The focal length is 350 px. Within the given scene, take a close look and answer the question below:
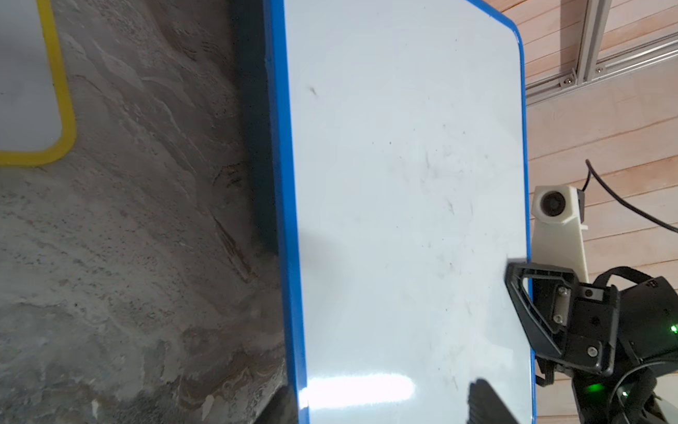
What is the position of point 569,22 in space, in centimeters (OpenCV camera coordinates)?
(42.2, -32.5, 57.4)

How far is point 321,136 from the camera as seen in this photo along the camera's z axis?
0.481 feet

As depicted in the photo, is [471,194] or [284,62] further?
[471,194]

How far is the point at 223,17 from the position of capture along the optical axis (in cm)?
31.6

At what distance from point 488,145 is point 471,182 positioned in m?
0.034

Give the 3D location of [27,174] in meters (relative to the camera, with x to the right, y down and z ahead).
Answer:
(-0.142, -0.017, 0.181)

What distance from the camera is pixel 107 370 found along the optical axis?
18.9cm

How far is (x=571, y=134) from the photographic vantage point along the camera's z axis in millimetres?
721

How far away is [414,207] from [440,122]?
0.174 ft

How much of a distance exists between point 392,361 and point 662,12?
2.679 feet

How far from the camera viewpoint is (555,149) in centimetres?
73.6

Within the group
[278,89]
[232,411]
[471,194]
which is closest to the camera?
[278,89]

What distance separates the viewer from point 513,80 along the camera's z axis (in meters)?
0.254

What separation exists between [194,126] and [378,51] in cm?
15.5

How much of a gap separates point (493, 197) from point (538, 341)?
101 millimetres

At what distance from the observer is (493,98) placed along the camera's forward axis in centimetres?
23.5

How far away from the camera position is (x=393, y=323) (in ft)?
0.540

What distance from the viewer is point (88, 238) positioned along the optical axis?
0.641 feet

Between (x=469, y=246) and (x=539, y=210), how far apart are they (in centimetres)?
12.0

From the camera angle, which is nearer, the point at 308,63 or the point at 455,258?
the point at 308,63

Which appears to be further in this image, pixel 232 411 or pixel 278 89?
pixel 232 411

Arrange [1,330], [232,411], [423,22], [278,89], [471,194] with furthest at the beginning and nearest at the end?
1. [232,411]
2. [471,194]
3. [423,22]
4. [1,330]
5. [278,89]

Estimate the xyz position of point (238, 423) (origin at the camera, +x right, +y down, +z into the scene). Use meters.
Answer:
(-0.063, 0.128, 0.242)
